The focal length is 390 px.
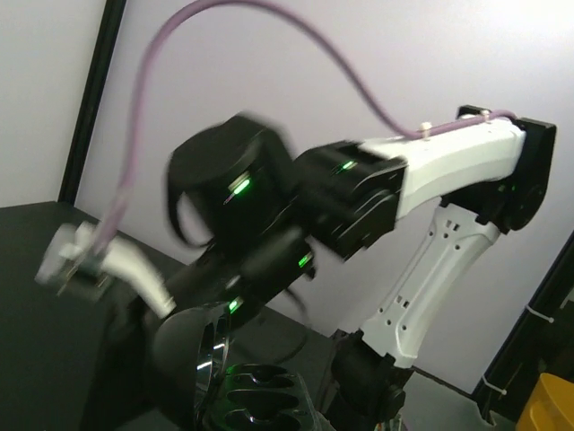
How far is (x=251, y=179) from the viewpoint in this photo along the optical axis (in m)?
0.218

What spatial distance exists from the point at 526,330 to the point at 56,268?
771 millimetres

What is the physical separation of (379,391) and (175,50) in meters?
0.744

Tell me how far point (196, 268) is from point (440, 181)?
0.215 meters

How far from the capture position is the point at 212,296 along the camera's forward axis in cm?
24.5

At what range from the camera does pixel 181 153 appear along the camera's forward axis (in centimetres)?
23.2

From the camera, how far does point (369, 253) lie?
782mm

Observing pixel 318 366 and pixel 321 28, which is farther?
pixel 321 28

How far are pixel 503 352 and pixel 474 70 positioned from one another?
504 mm

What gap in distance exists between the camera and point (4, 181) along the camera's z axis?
75.0 cm

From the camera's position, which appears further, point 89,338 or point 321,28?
point 321,28

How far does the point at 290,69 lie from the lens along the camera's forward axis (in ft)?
2.503

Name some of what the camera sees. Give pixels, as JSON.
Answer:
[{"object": "case", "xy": [267, 400]}]

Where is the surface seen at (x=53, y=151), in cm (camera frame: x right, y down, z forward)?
(-52.7, -14.5, 83.8)

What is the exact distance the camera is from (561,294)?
2.279 ft

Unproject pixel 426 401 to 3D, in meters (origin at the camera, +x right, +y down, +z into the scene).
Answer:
(0.242, 0.325, 0.694)

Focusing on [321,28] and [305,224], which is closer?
[305,224]

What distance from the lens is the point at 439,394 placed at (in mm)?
730
